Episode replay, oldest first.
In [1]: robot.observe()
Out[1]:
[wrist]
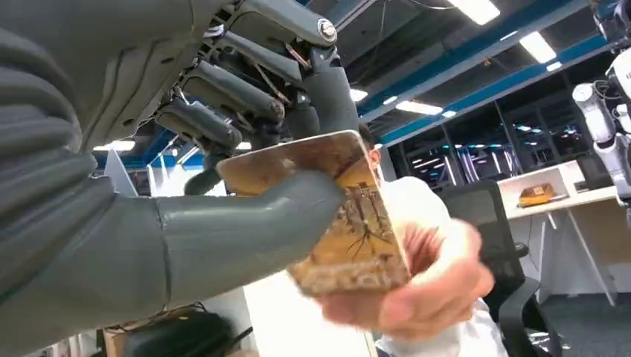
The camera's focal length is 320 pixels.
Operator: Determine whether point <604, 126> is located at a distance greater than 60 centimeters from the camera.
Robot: Yes.
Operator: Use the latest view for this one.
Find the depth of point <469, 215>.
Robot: 104.4 centimeters.
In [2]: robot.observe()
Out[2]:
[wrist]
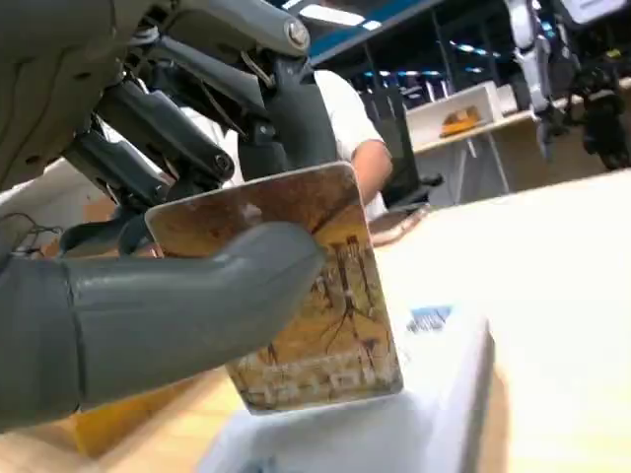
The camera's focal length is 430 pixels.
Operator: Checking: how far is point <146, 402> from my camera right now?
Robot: 25.0 centimeters.
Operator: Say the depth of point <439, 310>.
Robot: 17.9 centimeters.
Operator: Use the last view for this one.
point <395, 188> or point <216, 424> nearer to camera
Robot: Point <216, 424>.
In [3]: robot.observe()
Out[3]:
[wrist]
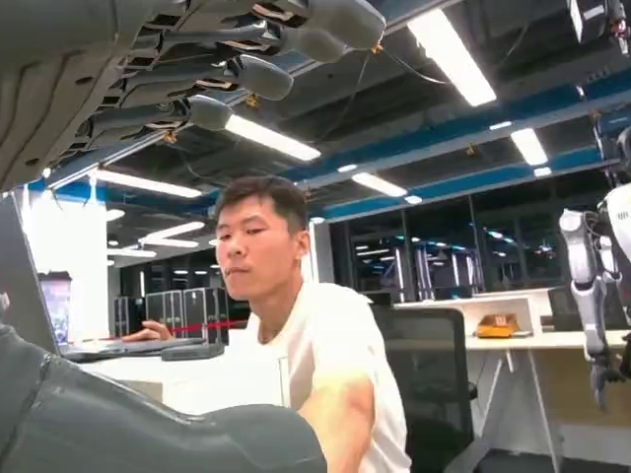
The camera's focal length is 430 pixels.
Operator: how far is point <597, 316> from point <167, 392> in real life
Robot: 155.1 centimeters.
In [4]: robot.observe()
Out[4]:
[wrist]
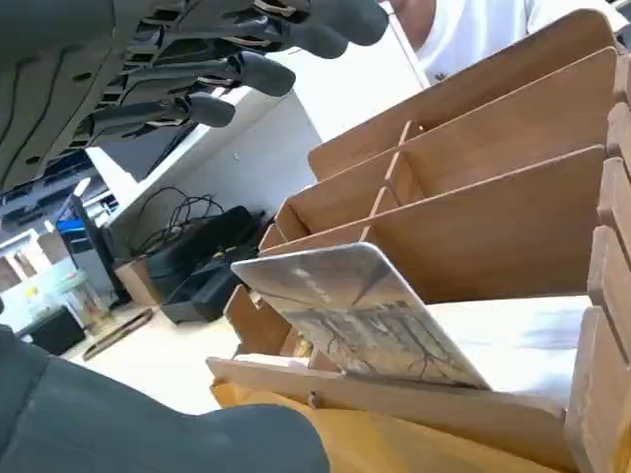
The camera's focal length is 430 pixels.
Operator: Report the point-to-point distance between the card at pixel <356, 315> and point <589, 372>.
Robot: 5.6 centimeters.
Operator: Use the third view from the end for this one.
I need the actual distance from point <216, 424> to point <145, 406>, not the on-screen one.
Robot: 6.1 centimeters.
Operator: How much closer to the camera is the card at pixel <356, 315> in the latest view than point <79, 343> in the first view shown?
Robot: 85.8 centimeters.
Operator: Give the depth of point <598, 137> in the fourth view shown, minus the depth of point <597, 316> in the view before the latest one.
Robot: -132.1 centimeters.
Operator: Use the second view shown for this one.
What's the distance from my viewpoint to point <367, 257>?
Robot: 13.1 centimeters.
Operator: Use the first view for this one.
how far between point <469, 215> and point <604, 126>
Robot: 81.0 centimeters.
